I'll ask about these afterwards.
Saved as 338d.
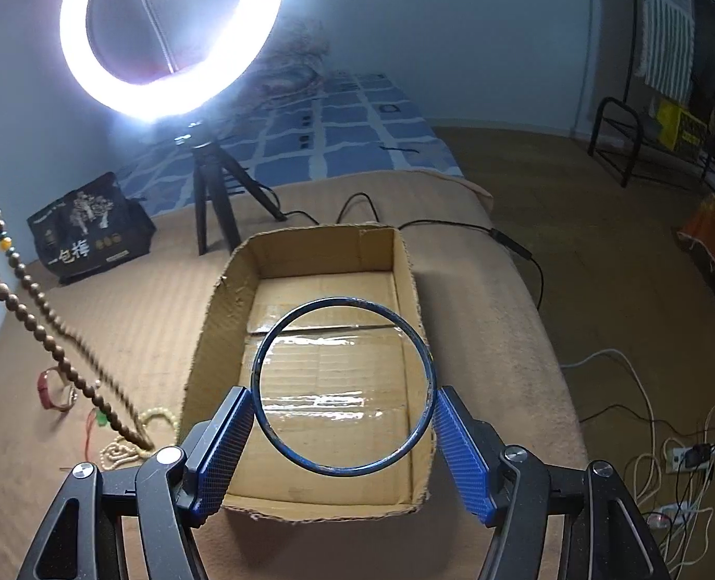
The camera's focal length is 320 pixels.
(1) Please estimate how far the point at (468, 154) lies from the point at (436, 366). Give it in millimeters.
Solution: approximately 1246 mm
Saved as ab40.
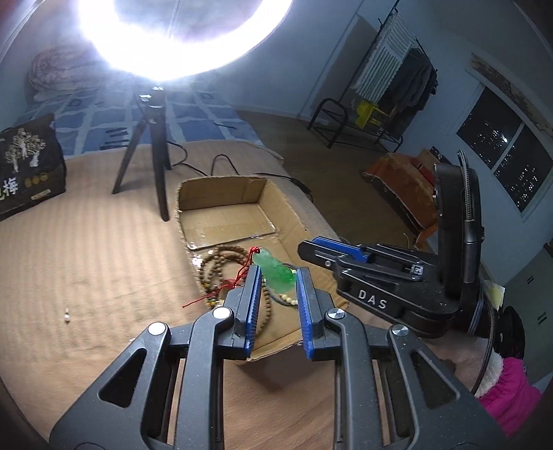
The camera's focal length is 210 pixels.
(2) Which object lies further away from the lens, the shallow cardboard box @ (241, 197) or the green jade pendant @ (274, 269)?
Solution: the shallow cardboard box
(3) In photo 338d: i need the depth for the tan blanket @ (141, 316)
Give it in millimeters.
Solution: approximately 352 mm
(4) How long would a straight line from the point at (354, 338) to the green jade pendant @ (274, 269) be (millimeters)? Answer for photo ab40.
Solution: approximately 67 mm
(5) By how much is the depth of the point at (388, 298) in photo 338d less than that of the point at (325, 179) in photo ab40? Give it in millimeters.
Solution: 996 mm
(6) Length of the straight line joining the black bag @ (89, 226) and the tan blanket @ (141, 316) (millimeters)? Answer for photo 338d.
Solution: approximately 209 mm
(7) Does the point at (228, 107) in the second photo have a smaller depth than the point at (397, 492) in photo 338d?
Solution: no
